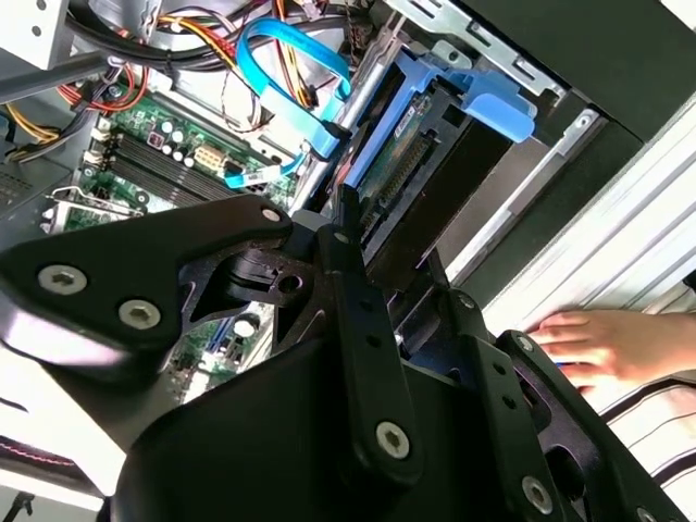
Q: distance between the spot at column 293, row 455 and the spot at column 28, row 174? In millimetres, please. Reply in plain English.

A straight line from the spot at column 293, row 455 to the spot at column 28, row 174 would be 361 millimetres long.

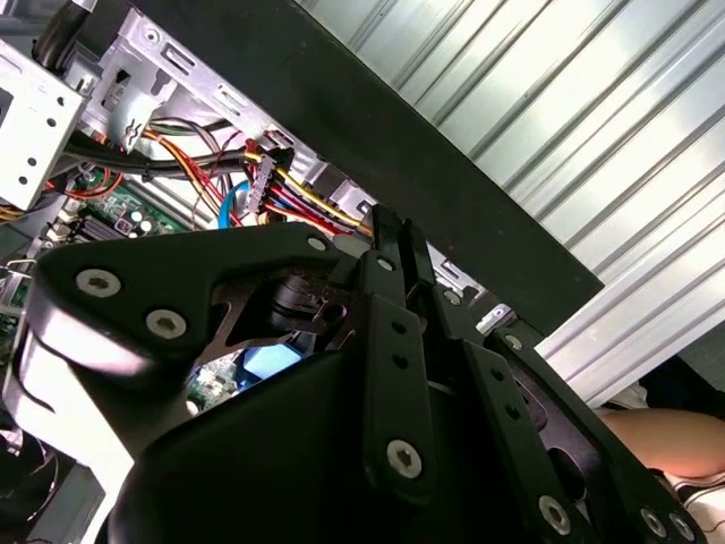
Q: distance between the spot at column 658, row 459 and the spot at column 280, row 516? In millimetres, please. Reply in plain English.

A straight line from the spot at column 658, row 459 to the spot at column 280, row 516 would be 585 millimetres long.

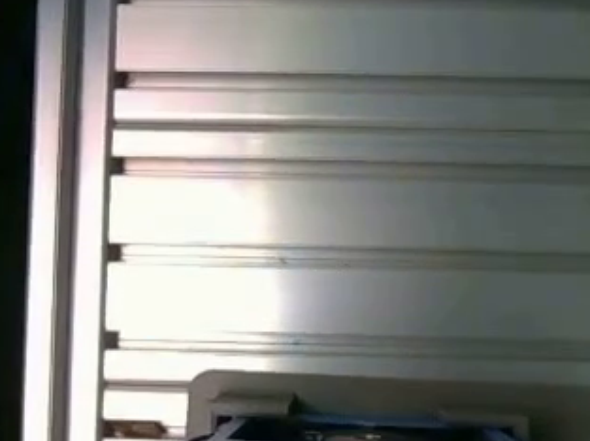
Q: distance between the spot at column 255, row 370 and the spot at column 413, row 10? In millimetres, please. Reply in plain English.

A straight line from the spot at column 255, row 370 to the spot at column 413, row 10 would be 179 millimetres long.

